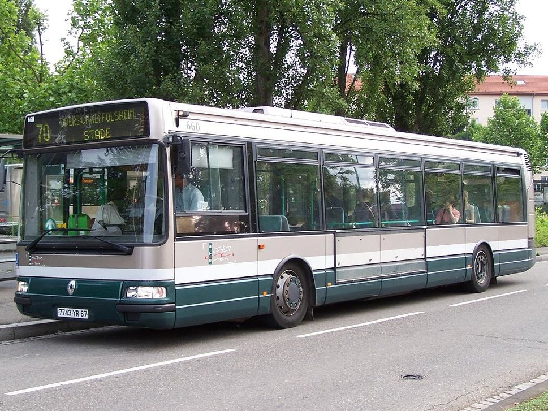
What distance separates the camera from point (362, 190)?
39.7 feet

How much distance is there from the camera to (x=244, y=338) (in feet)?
32.1

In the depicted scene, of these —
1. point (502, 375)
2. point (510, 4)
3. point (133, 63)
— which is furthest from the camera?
point (510, 4)

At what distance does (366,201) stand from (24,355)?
615cm

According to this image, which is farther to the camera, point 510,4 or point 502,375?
point 510,4

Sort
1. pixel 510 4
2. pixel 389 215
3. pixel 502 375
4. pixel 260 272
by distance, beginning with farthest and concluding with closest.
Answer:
pixel 510 4 > pixel 389 215 > pixel 260 272 > pixel 502 375

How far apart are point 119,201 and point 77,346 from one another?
2.02 m

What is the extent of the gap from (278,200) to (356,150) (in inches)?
93.7

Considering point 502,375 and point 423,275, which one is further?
point 423,275

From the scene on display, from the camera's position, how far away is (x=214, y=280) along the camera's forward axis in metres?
9.13

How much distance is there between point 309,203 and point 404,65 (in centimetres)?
1011

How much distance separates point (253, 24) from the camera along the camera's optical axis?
56.4 feet

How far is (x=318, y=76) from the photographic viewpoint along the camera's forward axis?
16.8 metres

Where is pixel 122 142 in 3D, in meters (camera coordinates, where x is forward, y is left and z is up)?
(8.77, 1.88, 0.78)

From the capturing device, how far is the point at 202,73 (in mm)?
15810

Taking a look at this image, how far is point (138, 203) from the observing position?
857 centimetres

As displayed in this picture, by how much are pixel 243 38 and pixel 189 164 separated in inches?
335

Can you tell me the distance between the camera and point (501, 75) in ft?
96.0

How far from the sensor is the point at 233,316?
31.1 ft

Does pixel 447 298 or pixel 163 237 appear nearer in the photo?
pixel 163 237

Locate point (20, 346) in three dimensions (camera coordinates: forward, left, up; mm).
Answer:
(9176, 3284, -1826)

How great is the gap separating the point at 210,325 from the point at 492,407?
18.0 ft

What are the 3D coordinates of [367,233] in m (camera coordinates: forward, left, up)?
(12.08, -1.58, -0.47)
